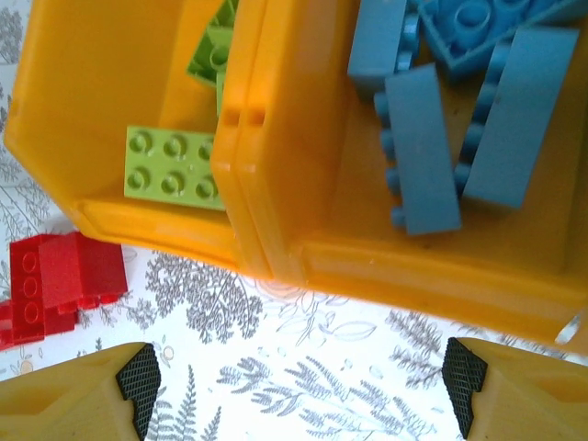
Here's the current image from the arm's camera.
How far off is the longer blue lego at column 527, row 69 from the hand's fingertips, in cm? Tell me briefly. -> My estimate: 12 cm.
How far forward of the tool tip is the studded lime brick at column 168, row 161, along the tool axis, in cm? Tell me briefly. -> About 8 cm.
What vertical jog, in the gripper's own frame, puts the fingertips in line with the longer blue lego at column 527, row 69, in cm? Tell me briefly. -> Go 7 cm up.
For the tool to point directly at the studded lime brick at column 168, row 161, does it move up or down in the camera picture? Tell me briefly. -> Up, in the image.
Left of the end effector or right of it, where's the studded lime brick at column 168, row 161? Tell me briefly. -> My answer: left.
